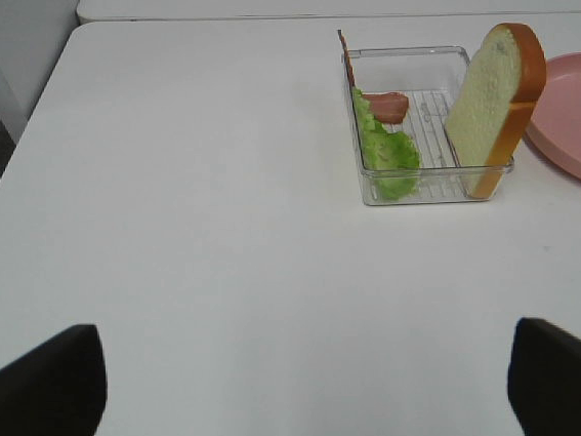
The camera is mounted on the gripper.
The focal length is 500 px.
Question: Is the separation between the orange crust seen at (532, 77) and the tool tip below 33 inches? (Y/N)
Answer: Y

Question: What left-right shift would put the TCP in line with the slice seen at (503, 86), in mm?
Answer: right by 164 millimeters

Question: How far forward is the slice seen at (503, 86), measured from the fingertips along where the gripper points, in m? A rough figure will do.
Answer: 0.32 meters

